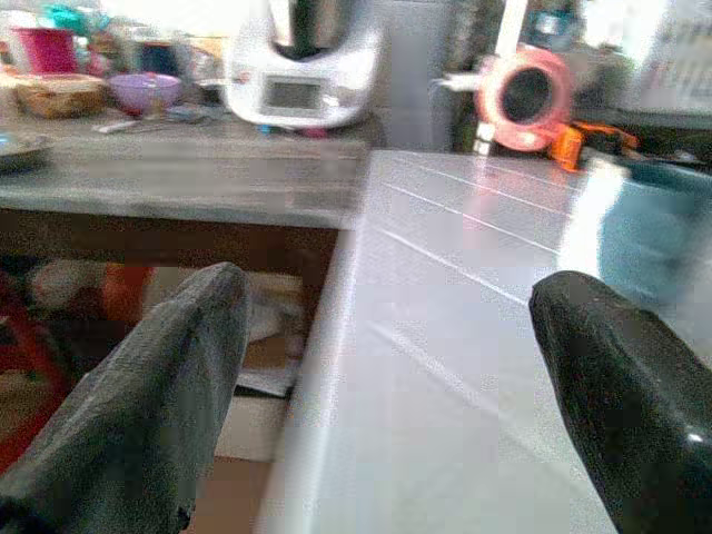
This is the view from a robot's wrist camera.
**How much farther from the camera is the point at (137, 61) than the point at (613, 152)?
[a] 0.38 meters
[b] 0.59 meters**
[a]

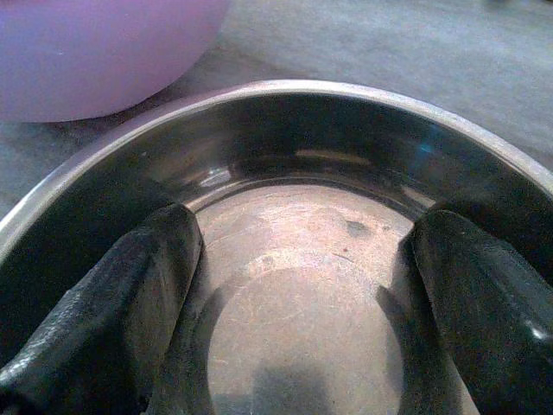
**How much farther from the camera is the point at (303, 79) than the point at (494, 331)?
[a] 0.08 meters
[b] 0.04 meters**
[a]

